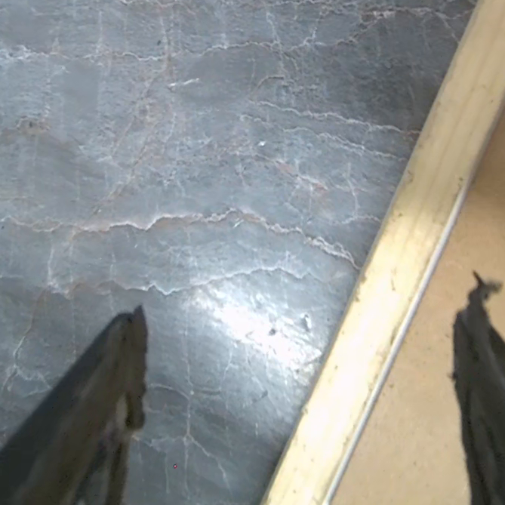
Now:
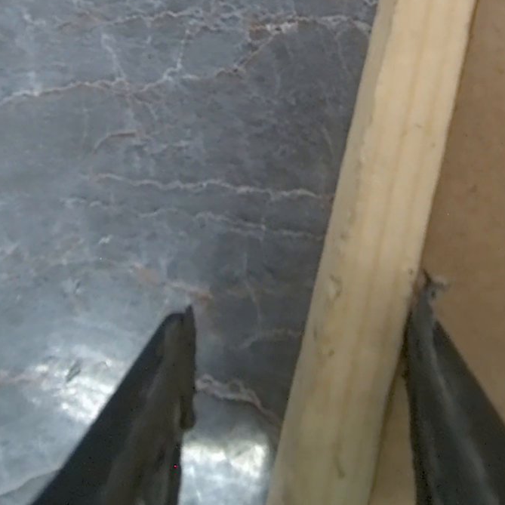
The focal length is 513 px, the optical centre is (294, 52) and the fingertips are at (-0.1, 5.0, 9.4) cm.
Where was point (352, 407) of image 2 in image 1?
[408, 248]
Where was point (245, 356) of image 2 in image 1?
[346, 229]
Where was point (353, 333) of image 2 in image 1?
[417, 204]
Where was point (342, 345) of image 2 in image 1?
[408, 210]
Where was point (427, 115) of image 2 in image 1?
[491, 80]
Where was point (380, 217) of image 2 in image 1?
[446, 139]
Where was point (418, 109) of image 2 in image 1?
[485, 76]
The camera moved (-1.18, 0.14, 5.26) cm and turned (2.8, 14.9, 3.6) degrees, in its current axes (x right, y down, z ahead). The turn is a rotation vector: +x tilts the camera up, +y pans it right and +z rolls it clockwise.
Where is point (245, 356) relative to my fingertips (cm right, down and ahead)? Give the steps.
Same point in image 1: (346, 229)
Lens distortion: small
Without the rotation = (346, 229) rotated by (-2.8, -14.9, -3.6) degrees = (224, 259)
Shift in y = 259 − 356 = -97 px
Pixels from centre = 259 − 52 = 207 px
Depth = (focal length × move down − pixels from centre × move ahead) / shift = (513 × 0.14 − 207 × 5.26) / (-97) = (71.82 − 1088.82) / (-97) = -1017 / (-97) = 10.5 cm
Right of the camera ≈ -1.0 cm
Down from the camera ≈ 5.8 cm
Offset = (right, down, depth) − fingertips = (-1.0, 5.8, 10.5) − (-0.1, 5.0, 9.4) = (-0.9, 0.8, 1.1) cm
Would closing now pinch that exact spot? maybe
